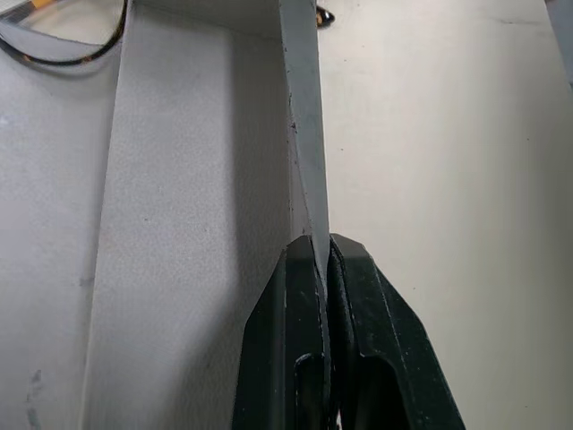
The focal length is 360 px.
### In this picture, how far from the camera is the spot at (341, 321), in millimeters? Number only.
65

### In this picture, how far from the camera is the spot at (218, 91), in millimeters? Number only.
127

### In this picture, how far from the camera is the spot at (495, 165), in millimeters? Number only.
146

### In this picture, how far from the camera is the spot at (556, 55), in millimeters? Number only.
163

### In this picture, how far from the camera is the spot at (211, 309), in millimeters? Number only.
97

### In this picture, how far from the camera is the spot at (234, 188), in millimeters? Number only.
115

